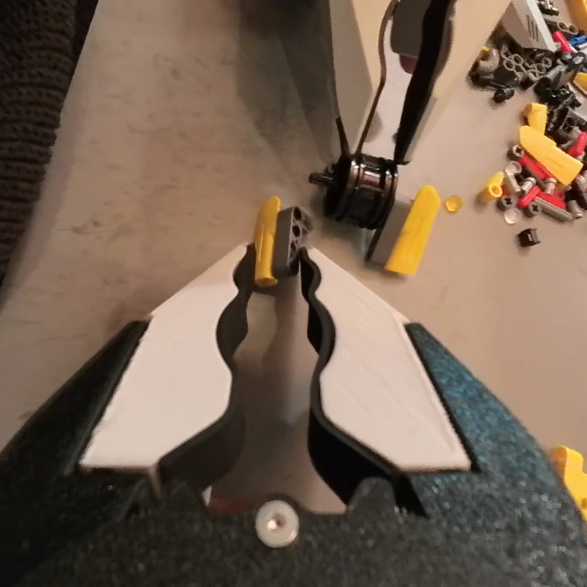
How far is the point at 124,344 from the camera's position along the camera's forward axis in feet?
0.285

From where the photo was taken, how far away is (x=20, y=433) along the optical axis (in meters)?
0.069

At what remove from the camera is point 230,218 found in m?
0.159

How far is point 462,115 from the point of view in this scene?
0.206 metres

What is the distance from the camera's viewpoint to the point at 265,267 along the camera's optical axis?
0.144m

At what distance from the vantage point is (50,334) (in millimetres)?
132

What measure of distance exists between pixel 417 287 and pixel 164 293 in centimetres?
11.2

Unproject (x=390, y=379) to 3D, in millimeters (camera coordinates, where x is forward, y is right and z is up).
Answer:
(80, 20, -18)

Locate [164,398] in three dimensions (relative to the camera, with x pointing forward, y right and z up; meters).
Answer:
(0.075, -0.026, -0.021)

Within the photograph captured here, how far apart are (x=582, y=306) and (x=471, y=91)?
0.131 metres

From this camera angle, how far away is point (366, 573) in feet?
0.159

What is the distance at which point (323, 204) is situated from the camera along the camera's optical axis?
167 millimetres

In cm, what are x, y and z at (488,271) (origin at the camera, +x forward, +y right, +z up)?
(18.7, 9.6, 1.1)

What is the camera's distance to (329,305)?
4.00 inches

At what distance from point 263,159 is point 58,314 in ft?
0.345

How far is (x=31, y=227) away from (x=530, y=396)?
0.222 m
